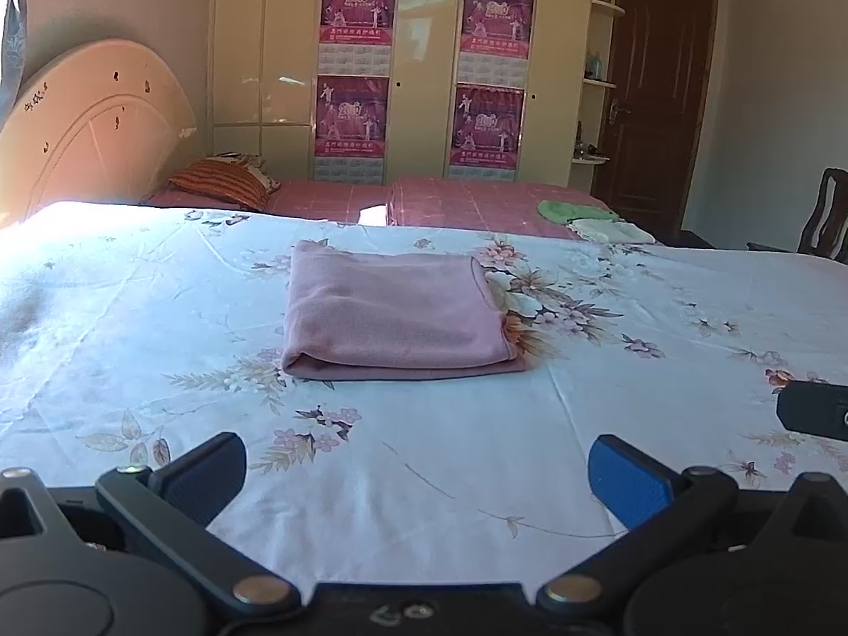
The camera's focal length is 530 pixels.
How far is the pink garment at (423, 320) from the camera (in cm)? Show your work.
Actual size ≈ 23.0 cm
Edges: (287, 308), (502, 327)
Apparent size = √((502 - 287)² + (327 - 308)²) = 216 px
Distance = focal length · actual size / apparent size = 530 · 23.0 / 216 = 56.4 cm
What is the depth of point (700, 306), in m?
0.730
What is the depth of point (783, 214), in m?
2.695
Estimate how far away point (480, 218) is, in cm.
187.4
